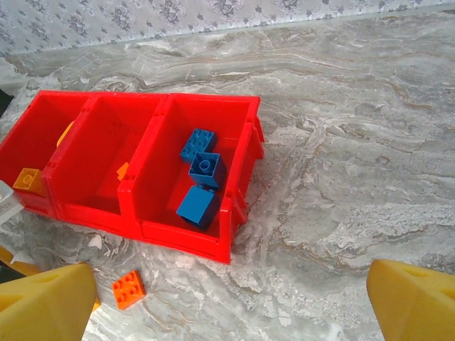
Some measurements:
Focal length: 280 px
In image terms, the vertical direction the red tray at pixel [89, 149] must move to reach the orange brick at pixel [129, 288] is down.
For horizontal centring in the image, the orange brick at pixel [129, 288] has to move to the right.
